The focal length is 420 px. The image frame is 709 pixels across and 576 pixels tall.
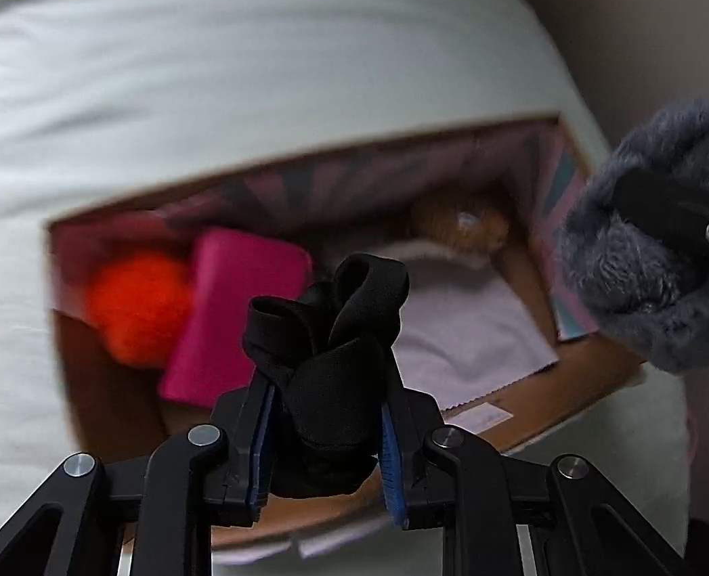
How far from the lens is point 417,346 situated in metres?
0.27

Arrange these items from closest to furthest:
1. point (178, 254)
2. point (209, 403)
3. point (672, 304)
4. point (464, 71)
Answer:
point (672, 304) < point (209, 403) < point (178, 254) < point (464, 71)

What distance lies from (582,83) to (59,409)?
0.76 meters

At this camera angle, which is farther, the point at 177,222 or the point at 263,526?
the point at 177,222

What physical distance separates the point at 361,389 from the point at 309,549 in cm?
12.9

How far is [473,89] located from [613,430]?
1.096 feet

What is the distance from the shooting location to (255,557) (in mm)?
163

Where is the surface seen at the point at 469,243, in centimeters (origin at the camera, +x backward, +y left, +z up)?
(-25.9, -7.4, 2.8)

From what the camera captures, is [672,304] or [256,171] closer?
[672,304]

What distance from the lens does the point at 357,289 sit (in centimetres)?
11.0

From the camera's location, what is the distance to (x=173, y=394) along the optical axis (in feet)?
0.61

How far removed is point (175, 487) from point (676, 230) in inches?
4.57

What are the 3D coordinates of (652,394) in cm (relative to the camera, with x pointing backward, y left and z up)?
(-30.9, -28.0, -10.5)

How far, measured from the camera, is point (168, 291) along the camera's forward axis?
202mm

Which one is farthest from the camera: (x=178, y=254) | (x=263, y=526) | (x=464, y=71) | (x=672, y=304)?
(x=464, y=71)

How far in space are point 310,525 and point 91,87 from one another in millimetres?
377

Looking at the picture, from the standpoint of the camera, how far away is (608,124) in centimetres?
50.6

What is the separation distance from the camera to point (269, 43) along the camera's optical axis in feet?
1.05

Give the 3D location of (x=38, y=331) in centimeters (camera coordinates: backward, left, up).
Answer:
(-24.7, 23.7, -3.9)

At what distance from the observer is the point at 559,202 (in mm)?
253

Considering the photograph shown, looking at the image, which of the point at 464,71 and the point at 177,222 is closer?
the point at 177,222

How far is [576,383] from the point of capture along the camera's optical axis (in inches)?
8.44

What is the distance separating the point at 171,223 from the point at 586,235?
191 millimetres
